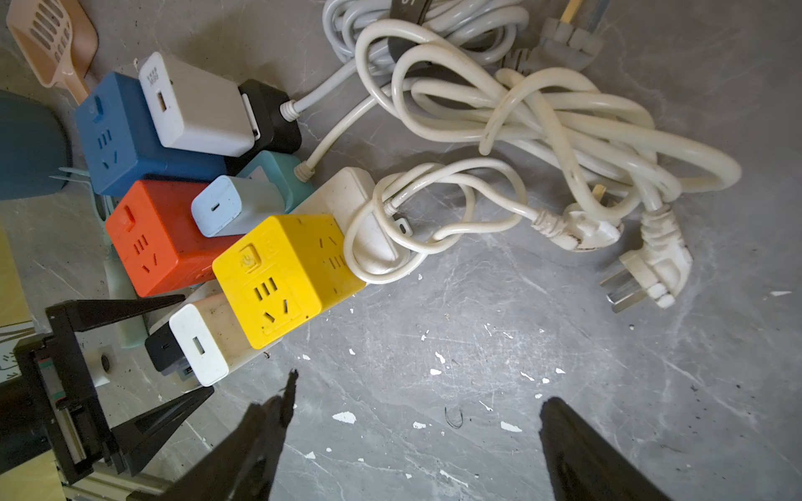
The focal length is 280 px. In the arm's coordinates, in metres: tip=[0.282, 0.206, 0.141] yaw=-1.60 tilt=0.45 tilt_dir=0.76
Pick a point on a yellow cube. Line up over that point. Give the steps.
Yellow cube: pixel (285, 275)
Going straight down, the gripper lands at: (465, 295)
Gap right in the picture ≈ -0.089 m
Gap up in the picture ≈ 0.027 m
Picture right, in the arm's axes = (cos(yaw), sin(yaw)) = (cos(-1.60), sin(-1.60)) = (-0.029, -1.000)
Picture up, in the arm's axes = (-sin(yaw), cos(yaw)) = (1.000, -0.029)
Move = gap right × picture right + gap up × picture up = -0.089 × (-0.029, -1.000) + 0.027 × (1.000, -0.029) = (0.030, 0.088) m
Target = tip + move = (0.282, 0.206) + (0.030, 0.088) = (0.312, 0.294) m
Distance to move = √(0.030² + 0.088²) = 0.093 m
Lined up before the move (within 0.02 m)? 0.093 ≥ 0.02, so no
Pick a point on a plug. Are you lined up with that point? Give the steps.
Plug: pixel (656, 272)
Going straight down, the gripper lands at: (465, 295)
Gap right in the picture ≈ 0.106 m
Gap up in the picture ≈ 0.031 m
Picture right, in the arm's axes = (cos(yaw), sin(yaw)) = (cos(-1.60), sin(-1.60)) = (-0.029, -1.000)
Picture up, in the arm's axes = (-sin(yaw), cos(yaw)) = (1.000, -0.029)
Move = gap right × picture right + gap up × picture up = 0.106 × (-0.029, -1.000) + 0.031 × (1.000, -0.029) = (0.028, -0.107) m
Target = tip + move = (0.282, 0.206) + (0.028, -0.107) = (0.310, 0.099) m
Distance to move = √(0.028² + (-0.107)²) = 0.111 m
Lined up (within 0.02 m)? 0.111 ≥ 0.02, so no
